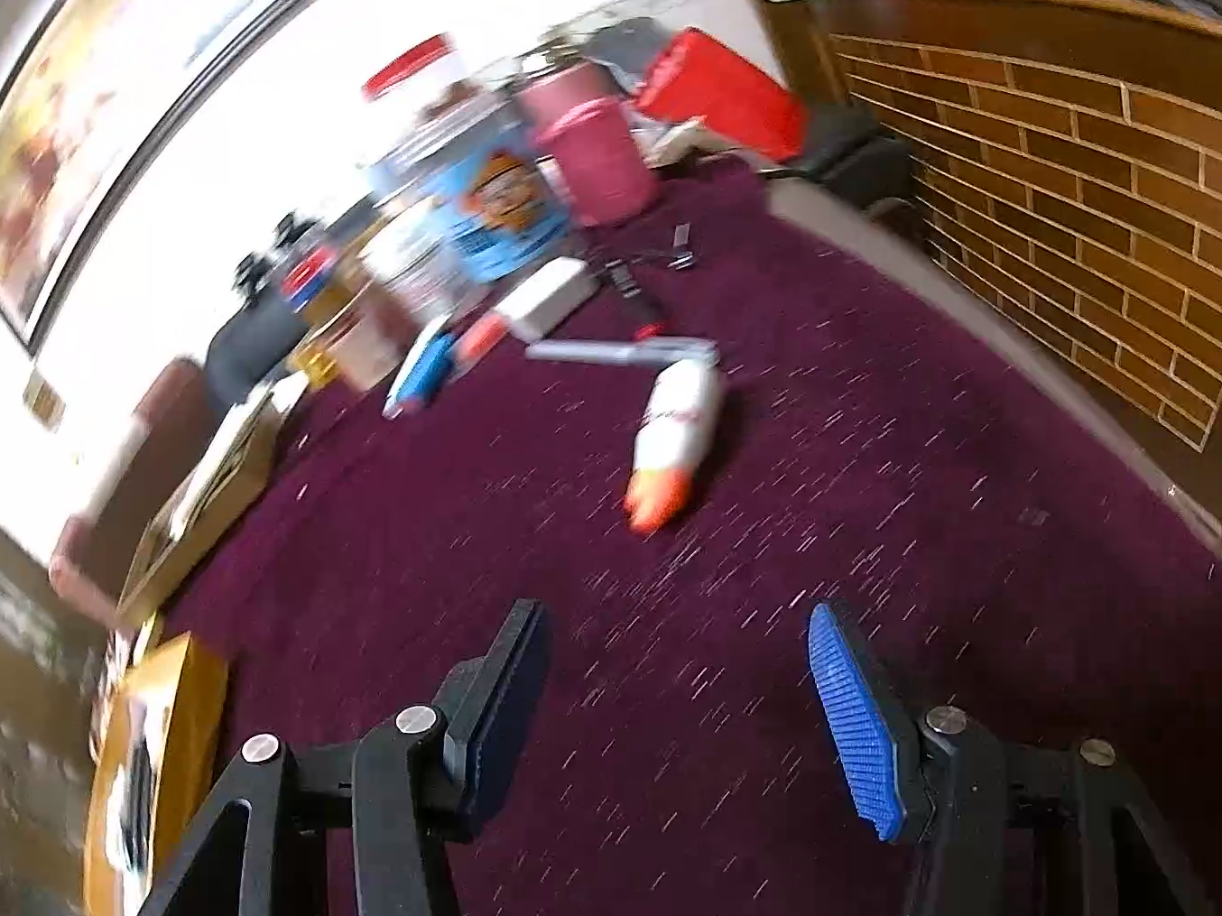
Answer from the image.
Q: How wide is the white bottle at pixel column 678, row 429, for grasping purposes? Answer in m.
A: ~0.029 m.
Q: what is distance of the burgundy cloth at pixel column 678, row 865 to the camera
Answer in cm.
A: ~13.7 cm.
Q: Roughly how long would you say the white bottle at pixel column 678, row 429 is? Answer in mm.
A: ~78 mm.
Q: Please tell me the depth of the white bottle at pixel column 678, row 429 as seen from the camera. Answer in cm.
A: ~21.9 cm.
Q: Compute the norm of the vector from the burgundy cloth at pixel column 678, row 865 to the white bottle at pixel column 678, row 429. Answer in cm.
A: ~15.8 cm.
